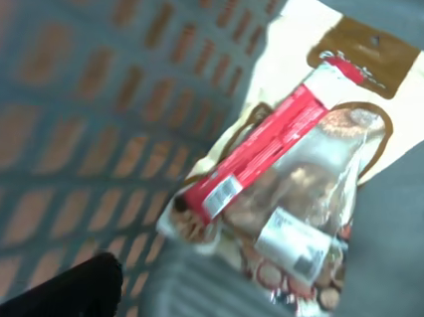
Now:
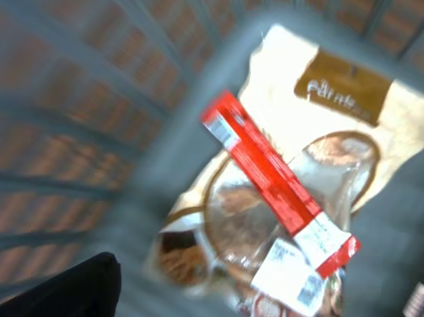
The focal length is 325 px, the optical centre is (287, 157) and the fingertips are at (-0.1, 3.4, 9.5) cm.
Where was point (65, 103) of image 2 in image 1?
[135, 106]
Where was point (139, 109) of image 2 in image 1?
[202, 102]
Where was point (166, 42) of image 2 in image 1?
[217, 32]
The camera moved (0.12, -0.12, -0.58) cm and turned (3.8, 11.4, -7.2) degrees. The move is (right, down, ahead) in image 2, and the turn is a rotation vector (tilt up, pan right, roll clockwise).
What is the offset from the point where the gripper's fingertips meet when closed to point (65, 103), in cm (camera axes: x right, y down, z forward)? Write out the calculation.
Match in image 1: (135, 106)
Lens distortion: small
With the camera's turn undone = (135, 106) rotated by (-3.8, -11.4, 7.2) degrees = (57, 98)
Parallax in x = 57 - 65 = -8 px, too small to triangulate
Estimated depth ≈ 16.1 cm
Right of the camera = (x - centre x) · depth / focal length = (65 - 287) · 16.1 / 325 = -11.0 cm
Down from the camera = (y - centre y) · depth / focal length = (103 - 157) · 16.1 / 325 = -2.7 cm
Offset = (right, down, depth) - fingertips = (-11.0, -2.7, 16.1) - (-0.1, 3.4, 9.5) = (-10.9, -6.1, 6.6) cm
Would closing now pinch that exact spot? no
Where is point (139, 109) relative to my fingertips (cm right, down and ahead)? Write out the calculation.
Match in image 1: (202, 102)
Lens distortion: small
With the camera's turn undone = (202, 102) rotated by (-3.8, -11.4, 7.2) degrees = (137, 106)
Parallax in y = 106 - 109 = -3 px, too small to triangulate
Estimated depth ≈ 21.5 cm
Right of the camera = (x - centre x) · depth / focal length = (139 - 287) · 21.5 / 325 = -9.8 cm
Down from the camera = (y - centre y) · depth / focal length = (109 - 157) · 21.5 / 325 = -3.2 cm
Offset = (right, down, depth) - fingertips = (-9.8, -3.2, 21.5) - (-0.1, 3.4, 9.5) = (-9.7, -6.6, 12.0) cm
Would closing now pinch that exact spot? no
